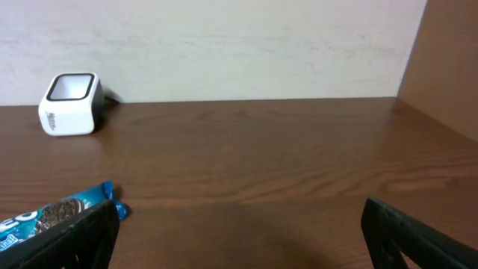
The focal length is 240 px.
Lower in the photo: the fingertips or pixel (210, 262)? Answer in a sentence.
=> In the photo, pixel (210, 262) appears lower than the fingertips.
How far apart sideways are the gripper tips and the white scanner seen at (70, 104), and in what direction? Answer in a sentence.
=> In the left-right direction, the white scanner seen at (70, 104) is displaced from the claw by 290 millimeters left.
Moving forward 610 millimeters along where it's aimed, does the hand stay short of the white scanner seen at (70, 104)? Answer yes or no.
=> No
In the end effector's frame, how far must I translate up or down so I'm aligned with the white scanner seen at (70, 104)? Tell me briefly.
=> It's 55 millimeters down.
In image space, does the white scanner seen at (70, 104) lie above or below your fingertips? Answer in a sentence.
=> The white scanner seen at (70, 104) appears above the fingertips in the picture.
